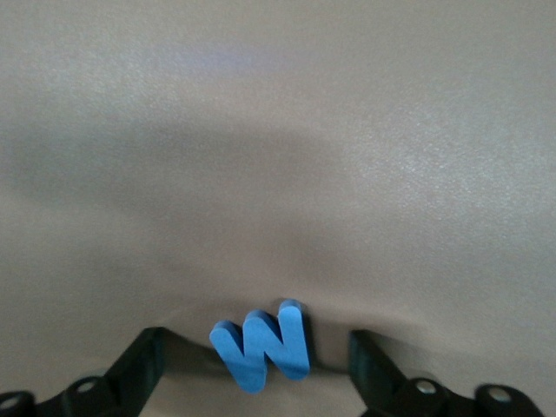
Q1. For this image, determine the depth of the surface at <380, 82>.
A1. 0.128 m

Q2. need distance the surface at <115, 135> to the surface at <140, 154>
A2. 0.013 m

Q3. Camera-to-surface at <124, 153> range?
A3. 0.137 m

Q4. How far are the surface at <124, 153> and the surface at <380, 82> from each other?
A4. 0.106 m

